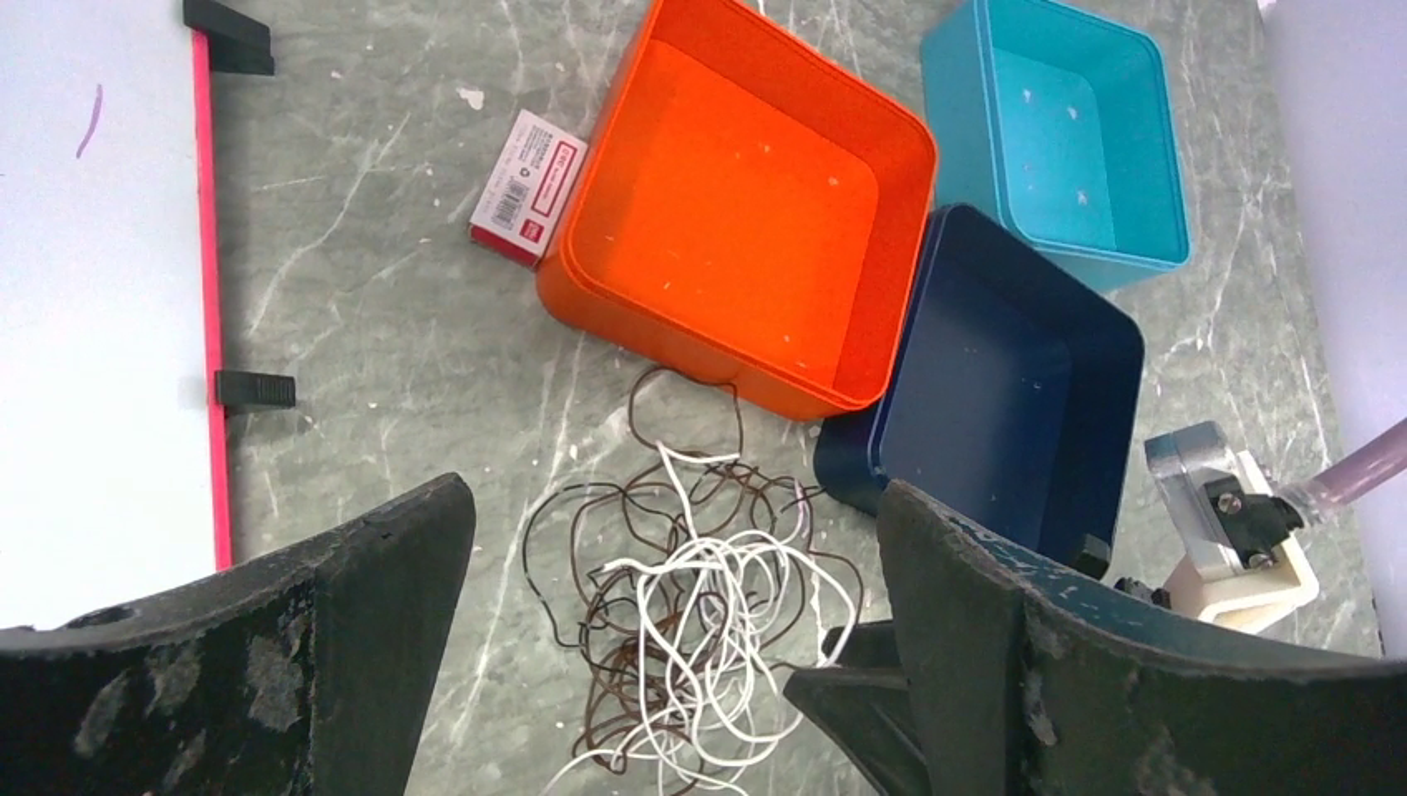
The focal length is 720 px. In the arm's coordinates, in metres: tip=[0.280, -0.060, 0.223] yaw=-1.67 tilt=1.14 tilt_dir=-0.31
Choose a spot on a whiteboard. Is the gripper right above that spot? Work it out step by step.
Whiteboard: at (105, 402)
Going straight down, the gripper lands at: (501, 520)
Offset right in the image ≈ -0.145 m
Offset up in the image ≈ 0.035 m
Image right, in the arm's axes = (cos(yaw), sin(yaw)) = (cos(-1.67), sin(-1.67)) = (-0.099, -0.995)
Image up, in the arm's axes = (-sin(yaw), cos(yaw)) = (0.995, -0.099)
Move = offset right × image right + offset up × image up = -0.145 × (-0.099, -0.995) + 0.035 × (0.995, -0.099) = (0.049, 0.141) m
Goal = tip + move = (0.280, -0.060) + (0.049, 0.141) = (0.329, 0.081) m
Length of the move = √(0.049² + 0.141²) = 0.149 m
Lined up (within 0.02 m)? 0.149 ≥ 0.02, so no
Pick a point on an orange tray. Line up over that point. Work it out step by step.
Orange tray: at (730, 261)
Going straight down, the gripper lands at: (501, 520)
Offset right in the image ≈ 0.119 m
Offset up in the image ≈ 0.151 m
Image right, in the arm's axes = (cos(yaw), sin(yaw)) = (cos(-1.67), sin(-1.67)) = (-0.099, -0.995)
Image up, in the arm's axes = (-sin(yaw), cos(yaw)) = (0.995, -0.099)
Move = offset right × image right + offset up × image up = 0.119 × (-0.099, -0.995) + 0.151 × (0.995, -0.099) = (0.138, -0.133) m
Goal = tip + move = (0.280, -0.060) + (0.138, -0.133) = (0.418, -0.193) m
Length of the move = √(0.138² + (-0.133)²) = 0.192 m
Already lined up (within 0.02 m)? 0.192 ≥ 0.02, so no
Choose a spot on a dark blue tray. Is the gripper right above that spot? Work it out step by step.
Dark blue tray: at (999, 423)
Going straight down, the gripper lands at: (501, 520)
Offset right in the image ≈ 0.323 m
Offset up in the image ≈ 0.074 m
Image right, in the arm's axes = (cos(yaw), sin(yaw)) = (cos(-1.67), sin(-1.67)) = (-0.099, -0.995)
Image up, in the arm's axes = (-sin(yaw), cos(yaw)) = (0.995, -0.099)
Move = offset right × image right + offset up × image up = 0.323 × (-0.099, -0.995) + 0.074 × (0.995, -0.099) = (0.042, -0.329) m
Goal = tip + move = (0.280, -0.060) + (0.042, -0.329) = (0.322, -0.389) m
Length of the move = √(0.042² + (-0.329)²) = 0.332 m
Lined up (within 0.02 m)? 0.332 ≥ 0.02, so no
